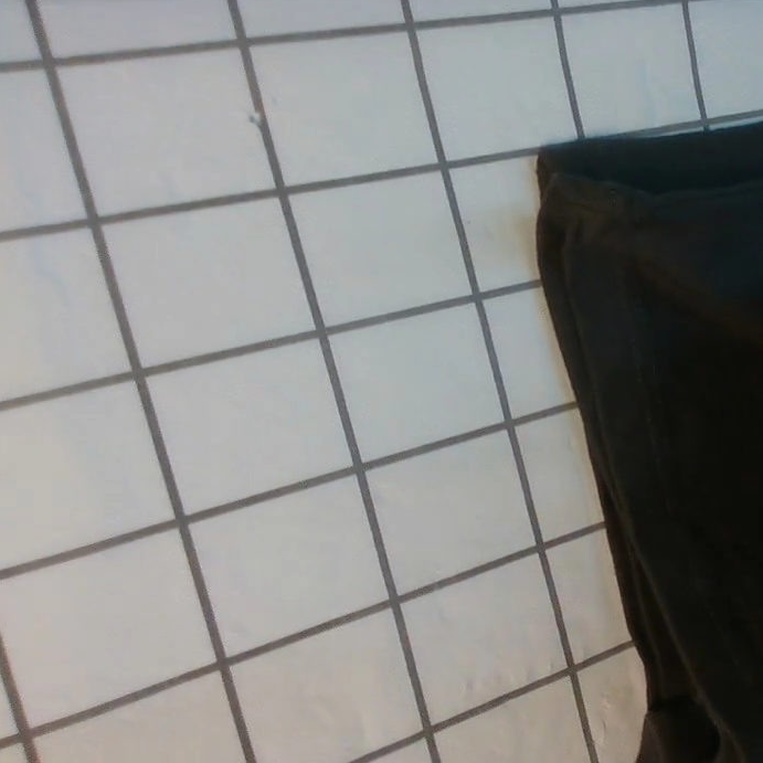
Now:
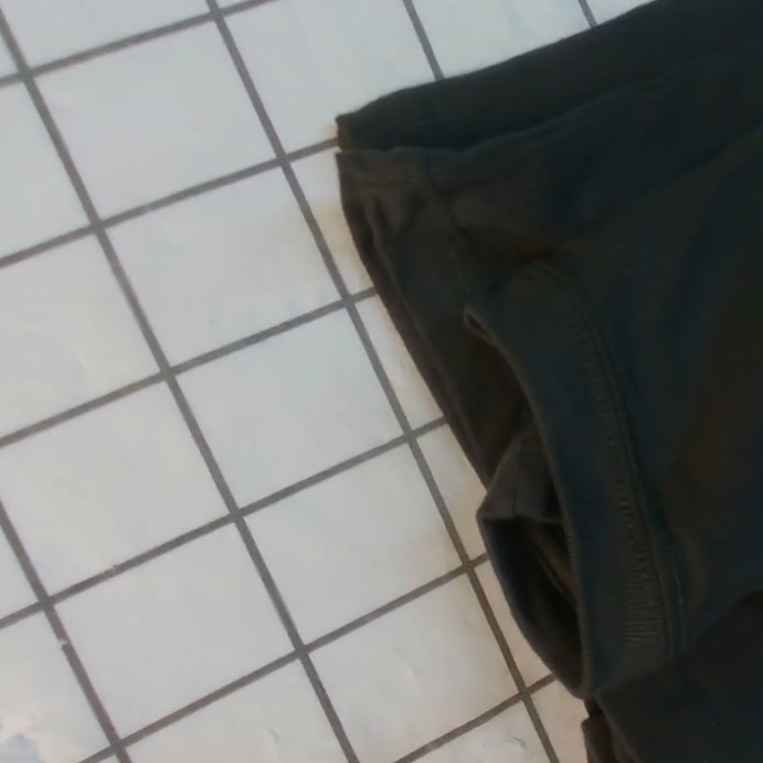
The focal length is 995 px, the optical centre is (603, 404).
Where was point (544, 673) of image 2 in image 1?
out of view
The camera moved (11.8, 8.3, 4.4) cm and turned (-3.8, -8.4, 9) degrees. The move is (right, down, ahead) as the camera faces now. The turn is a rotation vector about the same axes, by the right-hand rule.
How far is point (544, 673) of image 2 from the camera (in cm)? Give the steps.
Match in image 1: out of view, so can't triangulate
Depth ≈ 27.7 cm
